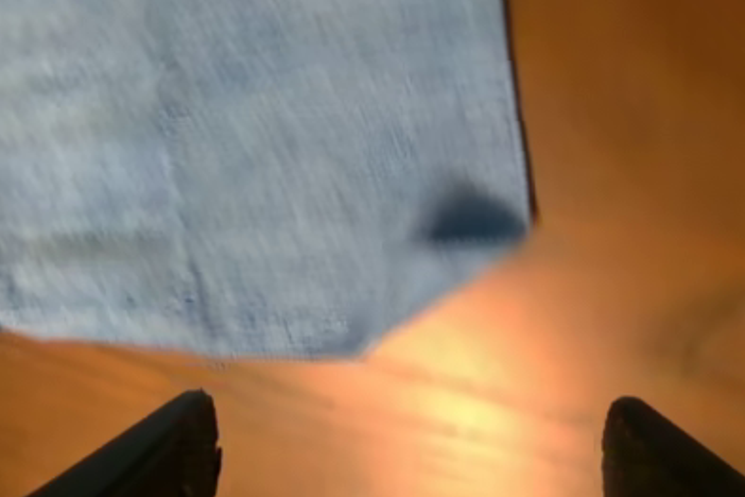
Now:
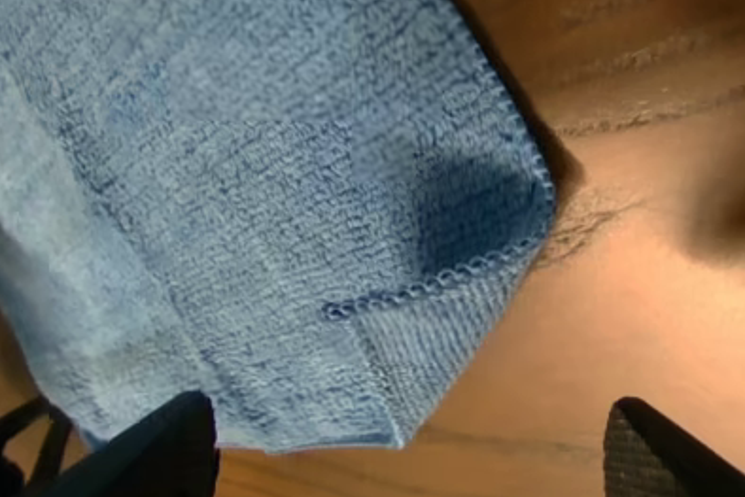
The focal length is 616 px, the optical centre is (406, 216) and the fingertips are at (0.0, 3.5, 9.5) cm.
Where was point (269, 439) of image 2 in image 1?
[212, 346]
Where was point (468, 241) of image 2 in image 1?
[464, 238]
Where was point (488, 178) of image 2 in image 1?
[496, 212]
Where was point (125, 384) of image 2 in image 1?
[79, 272]
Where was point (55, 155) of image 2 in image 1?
[140, 76]
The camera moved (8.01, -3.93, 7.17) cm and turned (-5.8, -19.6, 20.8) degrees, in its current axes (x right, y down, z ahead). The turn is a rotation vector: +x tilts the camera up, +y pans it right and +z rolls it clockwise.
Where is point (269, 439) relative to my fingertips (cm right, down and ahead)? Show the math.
In image 1: (212, 346)
Lens distortion: small
Corrected for the turn = (212, 346) rotated by (5.8, 19.6, -20.8) degrees = (470, 299)
Shift in x = 470 - 269 = 201 px
Pixels from centre = 470 - 406 = 64 px
Depth = (focal length * move right - pixels from centre * move ahead) / shift = (616 * 8.01 - 64 * 7.17) / 201 = (4934.16 - 458.88) / 201 = 4475.28 / 201 = 22.3 cm
Right of the camera = (x - centre x) * depth / focal length = (269 - 406) * 22.3 / 616 = -5.0 cm
Down from the camera = (y - centre y) * depth / focal length = (439 - 216) * 22.3 / 616 = 8.1 cm
Offset = (right, down, depth) - fingertips = (-5.0, 8.1, 22.3) - (0.0, 3.5, 9.5) = (-5.0, 4.6, 12.8) cm
Would the fingertips close on that exact spot? no
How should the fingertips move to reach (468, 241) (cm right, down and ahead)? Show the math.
In image 1: (464, 238)
Lens distortion: small
Corrected for the turn = (464, 238) rotated by (5.8, 19.6, -20.8) degrees = (681, 110)
Shift in x = 681 - 468 = 213 px
Pixels from centre = 681 - 406 = 275 px
Depth = (focal length * move right - pixels from centre * move ahead) / shift = (616 * 8.01 - 275 * 7.17) / 213 = (4934.16 - 1971.75) / 213 = 2962.41 / 213 = 13.9 cm
Right of the camera = (x - centre x) * depth / focal length = (468 - 406) * 13.9 / 616 = 1.4 cm
Down from the camera = (y - centre y) * depth / focal length = (241 - 216) * 13.9 / 616 = 0.6 cm
Offset = (right, down, depth) - fingertips = (1.4, 0.6, 13.9) - (0.0, 3.5, 9.5) = (1.4, -2.9, 4.4) cm
Would the fingertips close on that exact spot? no
